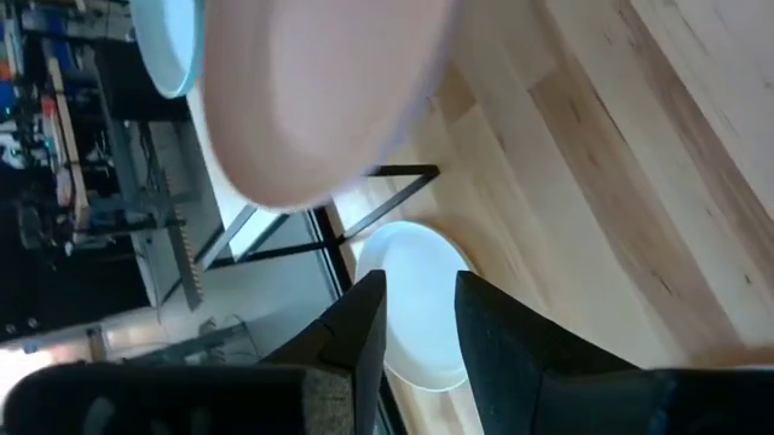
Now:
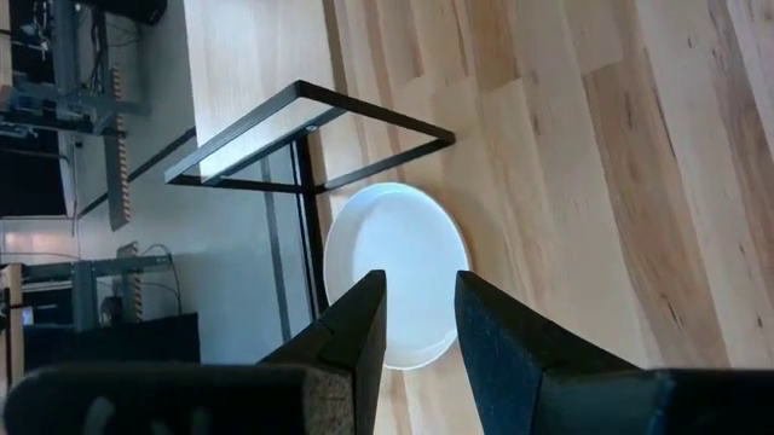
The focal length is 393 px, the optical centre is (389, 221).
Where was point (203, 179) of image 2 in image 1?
[235, 258]
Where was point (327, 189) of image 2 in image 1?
[346, 238]
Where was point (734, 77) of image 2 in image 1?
[655, 60]
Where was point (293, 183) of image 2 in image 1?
[316, 240]
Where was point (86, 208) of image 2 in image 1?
[165, 296]
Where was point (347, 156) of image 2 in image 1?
[356, 206]
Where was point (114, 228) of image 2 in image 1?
[192, 309]
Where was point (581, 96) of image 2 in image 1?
[531, 107]
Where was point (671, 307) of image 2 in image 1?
[664, 281]
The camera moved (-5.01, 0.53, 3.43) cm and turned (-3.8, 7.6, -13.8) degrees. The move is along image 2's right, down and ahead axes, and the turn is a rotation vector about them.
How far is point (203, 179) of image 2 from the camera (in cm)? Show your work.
In image 1: (235, 258)
Lens distortion: small
With the camera's turn undone = (235, 258) rotated by (3.8, -7.6, 13.8) degrees = (170, 187)
Shift in x = 170 − 203 = -33 px
Pixels from centre = 170 − 389 = -219 px
Depth = (focal length × move right − pixels from centre × move ahead) / shift = (393 × (-5.01) − (-219) × 3.43) / (-33) = (-1968.93 − (-751.17)) / (-33) = -1217.76 / (-33) = 36.9 cm
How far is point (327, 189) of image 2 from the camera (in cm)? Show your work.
In image 1: (346, 238)
Lens distortion: small
With the camera's turn undone = (346, 238) rotated by (3.8, -7.6, 13.8) degrees = (293, 195)
Shift in x = 293 − 327 = -34 px
Pixels from centre = 293 − 389 = -96 px
Depth = (focal length × move right − pixels from centre × move ahead) / shift = (393 × (-5.01) − (-96) × 3.43) / (-34) = (-1968.93 − (-329.28)) / (-34) = -1639.65 / (-34) = 48.2 cm
